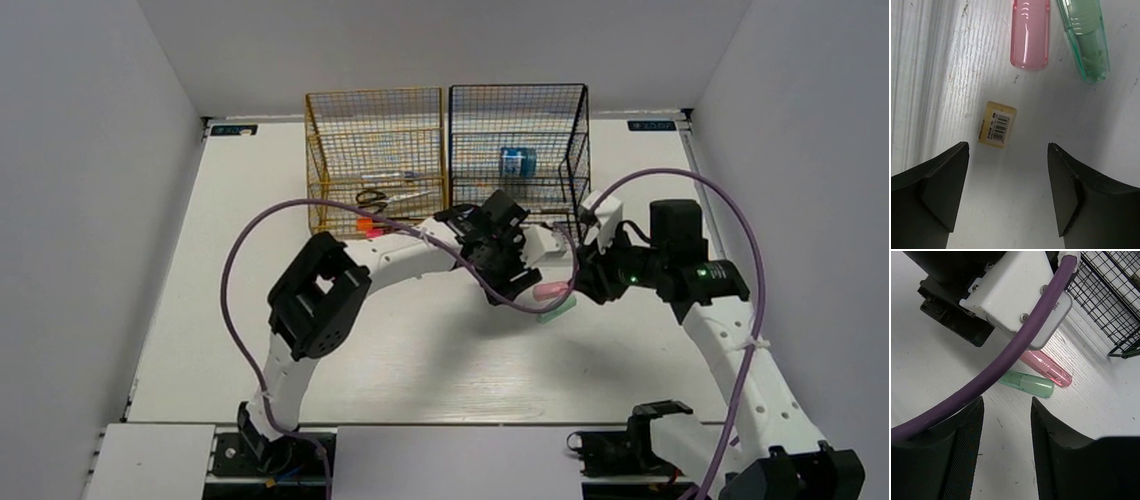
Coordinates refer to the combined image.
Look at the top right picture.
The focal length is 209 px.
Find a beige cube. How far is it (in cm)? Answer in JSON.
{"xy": [997, 124], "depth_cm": 15.9}
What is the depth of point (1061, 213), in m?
0.103
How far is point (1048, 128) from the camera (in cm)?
17.3
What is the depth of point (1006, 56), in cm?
15.6
